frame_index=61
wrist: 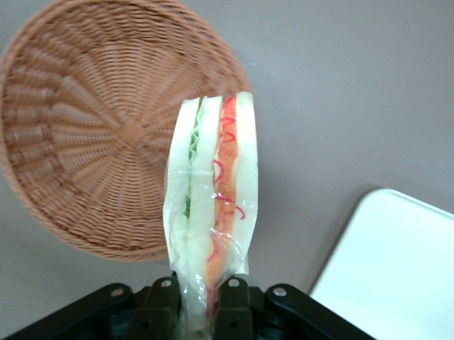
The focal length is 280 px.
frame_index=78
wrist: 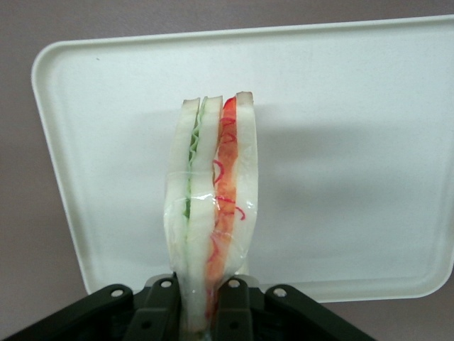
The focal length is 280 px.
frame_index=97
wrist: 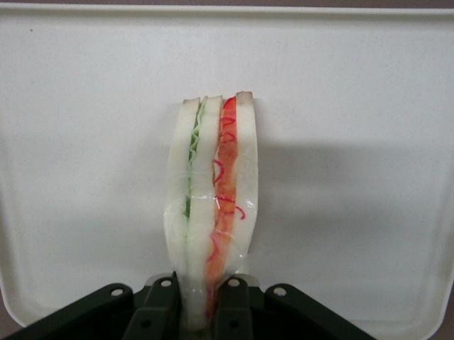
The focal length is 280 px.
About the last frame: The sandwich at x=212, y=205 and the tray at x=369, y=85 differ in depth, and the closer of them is the sandwich.
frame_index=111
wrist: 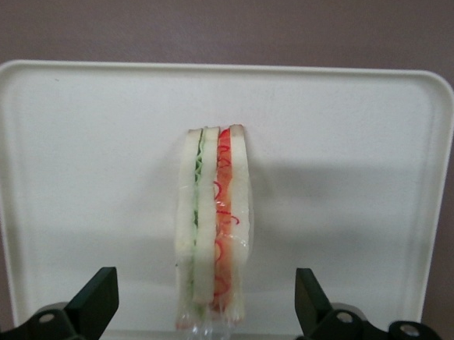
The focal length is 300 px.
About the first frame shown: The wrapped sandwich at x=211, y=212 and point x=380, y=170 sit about 28.7 cm from each other.
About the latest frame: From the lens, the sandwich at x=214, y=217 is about 19.5 cm away.
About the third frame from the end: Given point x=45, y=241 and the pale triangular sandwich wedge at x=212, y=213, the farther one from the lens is point x=45, y=241.
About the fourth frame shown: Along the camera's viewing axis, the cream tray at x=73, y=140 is 26.1 cm out.
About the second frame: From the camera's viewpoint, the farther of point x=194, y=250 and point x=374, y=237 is point x=374, y=237.
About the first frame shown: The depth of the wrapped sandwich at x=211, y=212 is 13.7 cm.
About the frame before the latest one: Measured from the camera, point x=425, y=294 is 23.7 cm away.
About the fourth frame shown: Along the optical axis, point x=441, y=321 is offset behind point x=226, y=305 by 9.5 cm.
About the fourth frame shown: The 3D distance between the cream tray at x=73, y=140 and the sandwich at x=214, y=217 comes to 15.0 cm.
